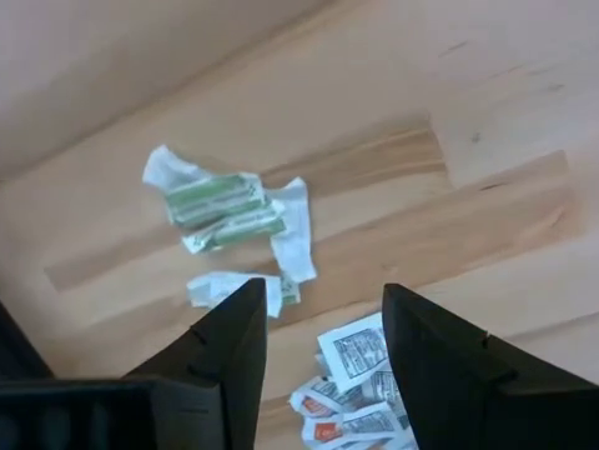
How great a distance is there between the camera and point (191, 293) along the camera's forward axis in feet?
0.760

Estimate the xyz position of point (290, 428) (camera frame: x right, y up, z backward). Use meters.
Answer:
(-0.006, -0.131, -0.258)

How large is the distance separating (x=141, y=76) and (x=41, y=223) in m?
0.108

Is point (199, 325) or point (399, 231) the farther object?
point (399, 231)

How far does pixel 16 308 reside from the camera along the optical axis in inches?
10.05

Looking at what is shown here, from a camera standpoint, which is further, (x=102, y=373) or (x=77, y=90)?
(x=102, y=373)

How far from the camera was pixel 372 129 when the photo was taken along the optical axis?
18.8 cm

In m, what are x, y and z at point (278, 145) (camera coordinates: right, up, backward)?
(-0.010, 0.038, -0.196)

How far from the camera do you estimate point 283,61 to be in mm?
183

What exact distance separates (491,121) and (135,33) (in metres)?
0.168

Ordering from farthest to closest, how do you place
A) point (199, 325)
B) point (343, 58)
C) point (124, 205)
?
point (124, 205)
point (343, 58)
point (199, 325)

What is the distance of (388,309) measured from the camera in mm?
102

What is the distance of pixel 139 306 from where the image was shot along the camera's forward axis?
0.242 meters

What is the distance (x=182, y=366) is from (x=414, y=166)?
0.156m

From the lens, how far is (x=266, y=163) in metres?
0.200

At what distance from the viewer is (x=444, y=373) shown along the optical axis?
7.3 cm

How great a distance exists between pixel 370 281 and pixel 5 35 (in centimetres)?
22.1

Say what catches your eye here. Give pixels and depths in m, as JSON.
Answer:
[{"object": "greenish sachets", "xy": [222, 215], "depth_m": 0.211}]
